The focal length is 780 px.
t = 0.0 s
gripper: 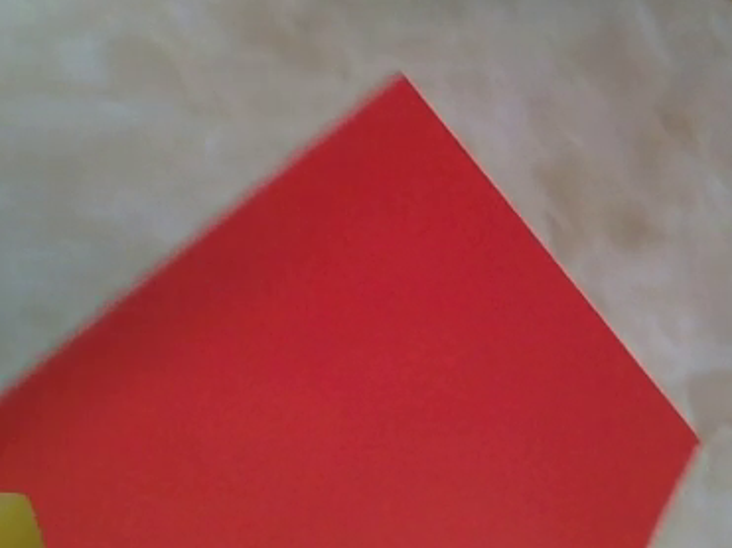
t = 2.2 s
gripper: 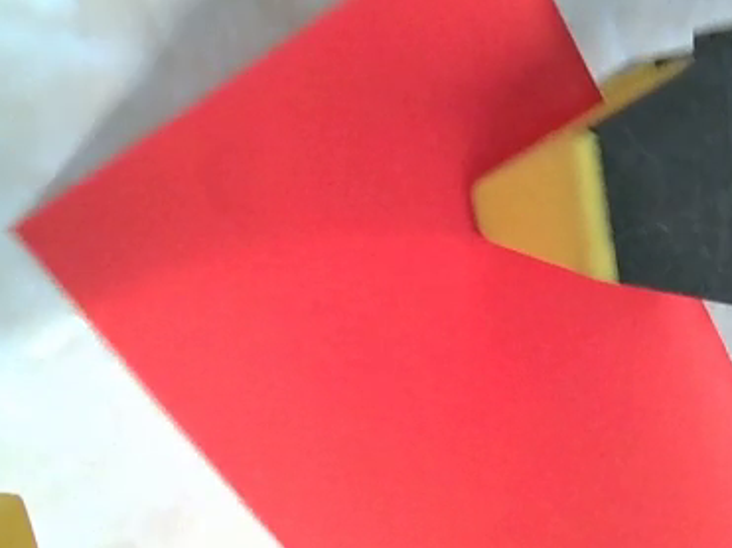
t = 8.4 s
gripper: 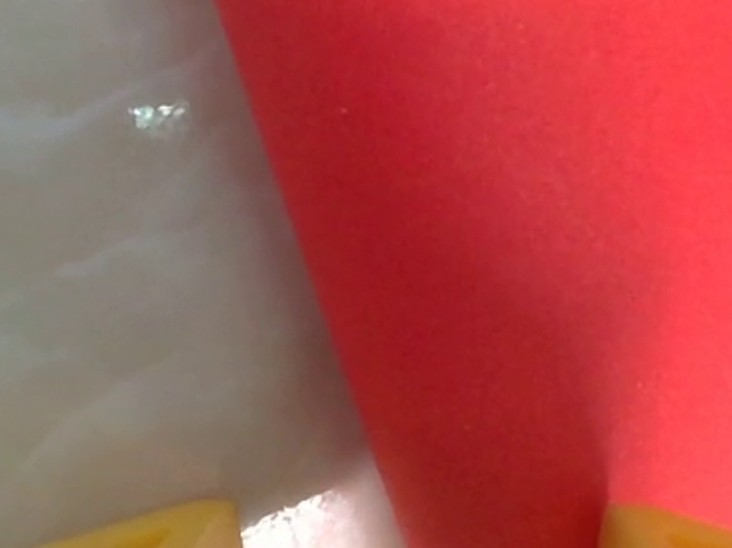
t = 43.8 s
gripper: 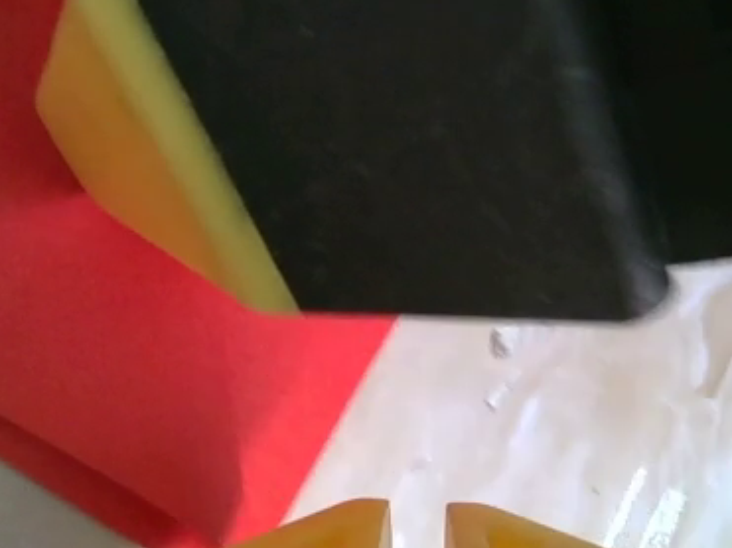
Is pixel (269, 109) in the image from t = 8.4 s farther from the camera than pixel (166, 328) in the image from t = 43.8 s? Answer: no
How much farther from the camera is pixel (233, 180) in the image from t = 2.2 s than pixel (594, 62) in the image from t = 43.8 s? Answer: 13.1 cm
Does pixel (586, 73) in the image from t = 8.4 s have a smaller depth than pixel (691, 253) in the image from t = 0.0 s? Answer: yes
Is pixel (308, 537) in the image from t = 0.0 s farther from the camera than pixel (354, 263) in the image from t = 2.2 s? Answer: yes
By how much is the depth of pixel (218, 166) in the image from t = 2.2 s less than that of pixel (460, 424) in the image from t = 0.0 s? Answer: 7.4 cm
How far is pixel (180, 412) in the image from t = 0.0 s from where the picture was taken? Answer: 21.8 cm
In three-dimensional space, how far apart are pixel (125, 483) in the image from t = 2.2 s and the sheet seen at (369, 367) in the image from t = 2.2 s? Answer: 6.4 cm
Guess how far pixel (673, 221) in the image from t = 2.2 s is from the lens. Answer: 15.8 cm
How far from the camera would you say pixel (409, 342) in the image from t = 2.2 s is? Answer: 19.4 cm
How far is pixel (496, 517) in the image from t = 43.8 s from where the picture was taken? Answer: 8.4 cm
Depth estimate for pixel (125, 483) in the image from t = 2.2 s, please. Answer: 18.9 cm
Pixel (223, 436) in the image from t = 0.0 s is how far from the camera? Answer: 22.2 cm
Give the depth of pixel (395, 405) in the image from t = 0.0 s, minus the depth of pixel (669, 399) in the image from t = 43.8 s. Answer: 5.1 cm
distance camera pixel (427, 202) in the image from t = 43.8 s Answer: 6.1 cm
